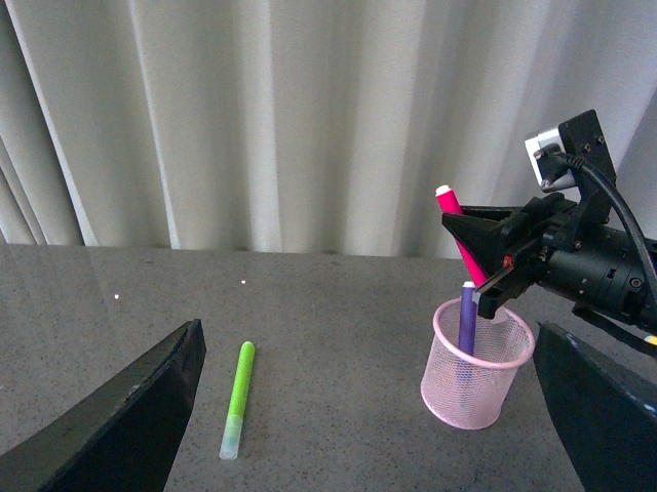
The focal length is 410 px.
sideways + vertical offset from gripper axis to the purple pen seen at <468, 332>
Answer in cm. right 12.5 / down 19.1
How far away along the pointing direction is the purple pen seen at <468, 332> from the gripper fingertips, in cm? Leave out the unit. 22.1
